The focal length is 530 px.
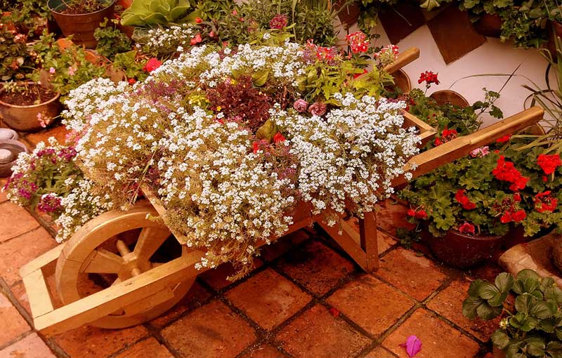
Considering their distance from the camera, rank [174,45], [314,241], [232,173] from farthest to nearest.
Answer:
[174,45], [314,241], [232,173]

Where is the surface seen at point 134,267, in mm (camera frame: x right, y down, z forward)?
(-640, 385, 2295)

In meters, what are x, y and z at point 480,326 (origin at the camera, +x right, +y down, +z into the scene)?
(0.95, 0.70, 2.51)

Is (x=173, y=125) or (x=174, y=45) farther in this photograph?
(x=174, y=45)

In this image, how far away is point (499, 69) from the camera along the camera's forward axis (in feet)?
10.0

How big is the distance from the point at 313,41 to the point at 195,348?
194 centimetres

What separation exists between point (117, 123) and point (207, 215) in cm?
56

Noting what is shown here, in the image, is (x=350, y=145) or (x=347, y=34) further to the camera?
(x=347, y=34)

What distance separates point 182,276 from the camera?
84.4 inches

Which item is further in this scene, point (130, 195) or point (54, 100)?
point (54, 100)

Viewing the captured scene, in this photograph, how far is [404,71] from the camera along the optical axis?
11.6 feet

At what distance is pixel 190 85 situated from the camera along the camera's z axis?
2.36 metres

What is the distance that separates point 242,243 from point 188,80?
2.75 feet

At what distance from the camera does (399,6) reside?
335cm

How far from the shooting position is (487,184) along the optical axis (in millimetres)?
2664

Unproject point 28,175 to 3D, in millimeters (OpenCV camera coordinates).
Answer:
(-1282, -16, 2666)

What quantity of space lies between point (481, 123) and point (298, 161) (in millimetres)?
1538

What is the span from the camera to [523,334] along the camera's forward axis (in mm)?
2164

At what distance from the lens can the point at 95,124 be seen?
2139mm

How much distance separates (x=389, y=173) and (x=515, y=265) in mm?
1052

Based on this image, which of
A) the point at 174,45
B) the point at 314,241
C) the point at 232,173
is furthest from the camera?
the point at 174,45

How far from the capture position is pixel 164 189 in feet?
6.28

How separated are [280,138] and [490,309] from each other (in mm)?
1132
